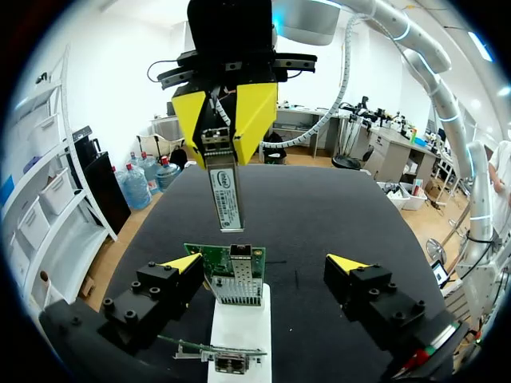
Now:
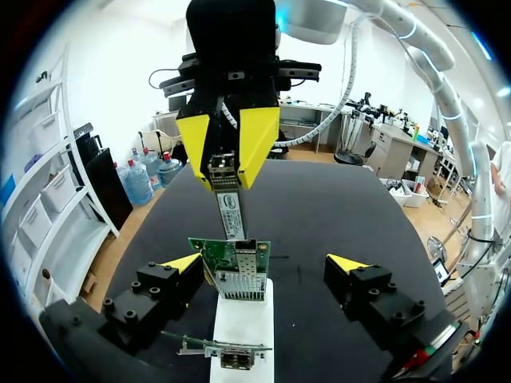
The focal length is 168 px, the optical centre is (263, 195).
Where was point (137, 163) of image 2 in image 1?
[135, 168]
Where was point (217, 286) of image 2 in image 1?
[214, 291]
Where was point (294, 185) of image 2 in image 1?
[291, 189]
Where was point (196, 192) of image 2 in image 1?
[193, 196]
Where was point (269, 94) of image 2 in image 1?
moved
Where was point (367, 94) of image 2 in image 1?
[364, 98]
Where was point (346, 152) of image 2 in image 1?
[343, 156]
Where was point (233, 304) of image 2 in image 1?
[230, 309]
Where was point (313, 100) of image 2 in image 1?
[310, 105]
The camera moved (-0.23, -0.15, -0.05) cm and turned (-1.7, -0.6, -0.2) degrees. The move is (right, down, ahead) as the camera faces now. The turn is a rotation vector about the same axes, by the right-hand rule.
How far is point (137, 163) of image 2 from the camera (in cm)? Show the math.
In image 1: (135, 168)
Lens distortion: too large to triangulate
Depth ≈ 134.4 cm
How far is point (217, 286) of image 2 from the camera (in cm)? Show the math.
In image 1: (214, 291)
Lens distortion: too large to triangulate
Depth ≈ 16.7 cm
